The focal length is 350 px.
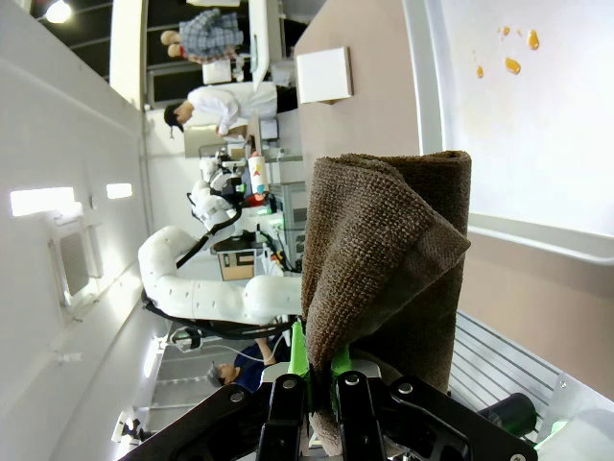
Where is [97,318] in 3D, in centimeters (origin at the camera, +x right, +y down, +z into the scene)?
(-206.7, 80.3, 297.0)

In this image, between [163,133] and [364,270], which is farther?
[163,133]

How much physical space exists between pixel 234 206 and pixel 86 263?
2579 millimetres

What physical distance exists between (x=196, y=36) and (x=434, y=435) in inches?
158.19

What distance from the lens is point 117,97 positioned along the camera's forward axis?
4.270 meters

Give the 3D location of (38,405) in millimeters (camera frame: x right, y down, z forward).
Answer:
(-1751, 1101, 1601)

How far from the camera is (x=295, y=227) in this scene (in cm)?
244.4

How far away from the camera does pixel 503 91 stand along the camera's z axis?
292mm

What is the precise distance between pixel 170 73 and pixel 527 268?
6693 millimetres

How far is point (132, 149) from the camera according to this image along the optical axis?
198.23 inches

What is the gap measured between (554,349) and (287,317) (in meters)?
0.782

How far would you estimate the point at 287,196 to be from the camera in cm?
244.5

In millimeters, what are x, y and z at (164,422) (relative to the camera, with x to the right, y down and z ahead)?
(-1634, 2122, 3406)

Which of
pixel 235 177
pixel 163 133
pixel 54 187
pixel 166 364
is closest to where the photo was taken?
pixel 235 177

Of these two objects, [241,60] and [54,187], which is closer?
[54,187]

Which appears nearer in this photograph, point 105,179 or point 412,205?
point 412,205

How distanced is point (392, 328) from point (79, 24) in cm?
683.5

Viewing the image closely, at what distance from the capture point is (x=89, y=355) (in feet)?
8.528

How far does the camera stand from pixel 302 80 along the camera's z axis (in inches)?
27.64

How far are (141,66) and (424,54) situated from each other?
6.467 meters

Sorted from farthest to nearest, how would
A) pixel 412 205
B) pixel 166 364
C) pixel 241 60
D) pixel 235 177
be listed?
1. pixel 166 364
2. pixel 241 60
3. pixel 235 177
4. pixel 412 205

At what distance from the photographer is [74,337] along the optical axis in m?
2.404

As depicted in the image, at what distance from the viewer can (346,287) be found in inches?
4.28
